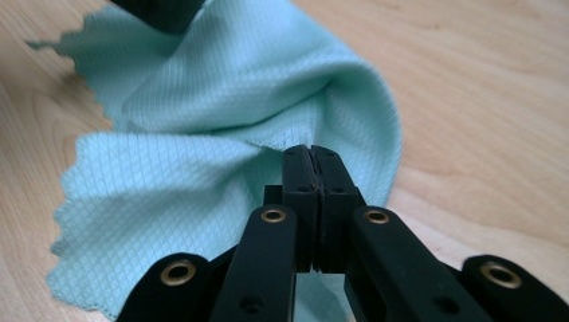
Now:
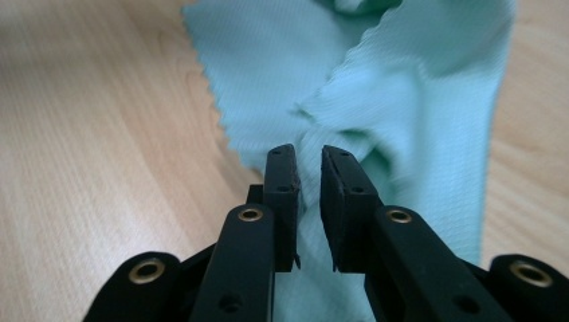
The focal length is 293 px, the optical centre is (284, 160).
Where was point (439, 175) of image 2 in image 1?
hidden
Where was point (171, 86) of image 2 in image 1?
[44, 157]
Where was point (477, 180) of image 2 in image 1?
hidden
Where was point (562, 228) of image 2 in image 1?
hidden
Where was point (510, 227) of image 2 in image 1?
hidden
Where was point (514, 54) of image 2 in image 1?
[426, 64]
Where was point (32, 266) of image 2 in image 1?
out of view
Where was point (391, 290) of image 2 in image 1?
on the gripper
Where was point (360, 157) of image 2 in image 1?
hidden
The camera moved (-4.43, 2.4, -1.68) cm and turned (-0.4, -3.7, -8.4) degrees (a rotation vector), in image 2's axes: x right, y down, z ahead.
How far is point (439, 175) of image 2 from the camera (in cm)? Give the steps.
Same point in image 1: hidden, so can't triangulate
Estimated depth ≈ 12.9 cm
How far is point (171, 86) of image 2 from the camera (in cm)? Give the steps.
Same point in image 1: (44, 157)
Lens distortion: small
Corrected for the turn = (44, 157) rotated by (0.4, 3.7, 8.4) degrees = (77, 123)
Parallax in x = 77 - 171 = -94 px
Pixels from centre = 77 - 284 = -207 px
Depth = (focal length * move right - pixels from centre * move ahead) / parallax = (293 * (-4.43) - (-207) * (-1.68)) / (-94) = (-1297.99 - 347.76) / (-94) = -1645.75 / (-94) = 17.5 cm
